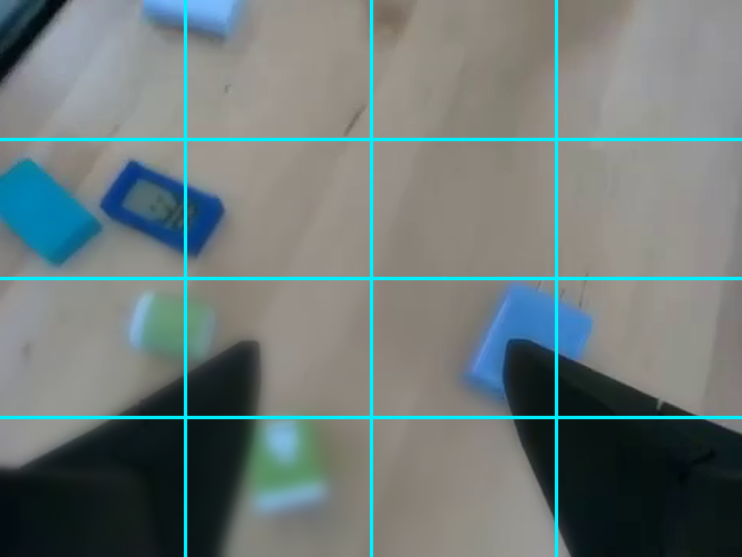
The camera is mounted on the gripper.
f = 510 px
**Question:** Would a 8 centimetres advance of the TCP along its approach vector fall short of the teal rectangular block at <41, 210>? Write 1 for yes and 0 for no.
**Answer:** 1

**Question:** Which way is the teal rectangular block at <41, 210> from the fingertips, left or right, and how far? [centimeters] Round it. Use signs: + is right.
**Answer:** -18

